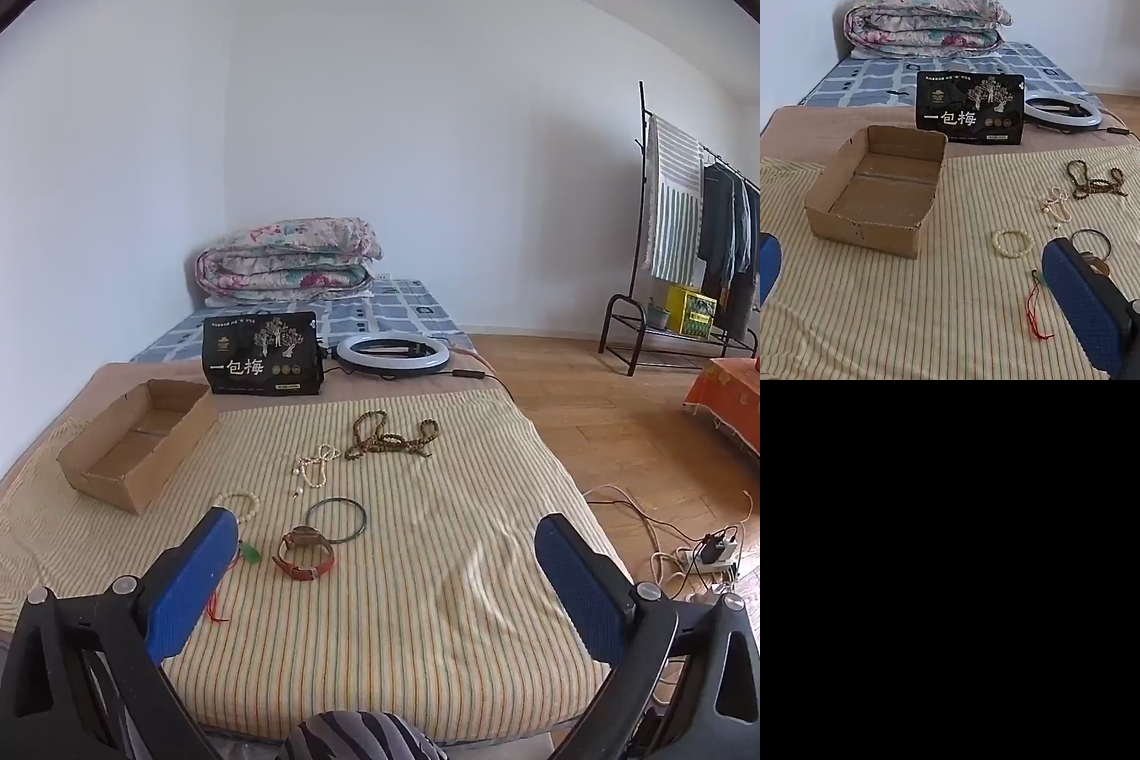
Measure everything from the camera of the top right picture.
Could a parallel gripper set to 0.3m close around the empty open cardboard box seen at (x=876, y=191)? yes
Which has the lower depth value, the striped cloth seen at (x=886, y=317) or the empty open cardboard box seen at (x=876, y=191)? striped cloth
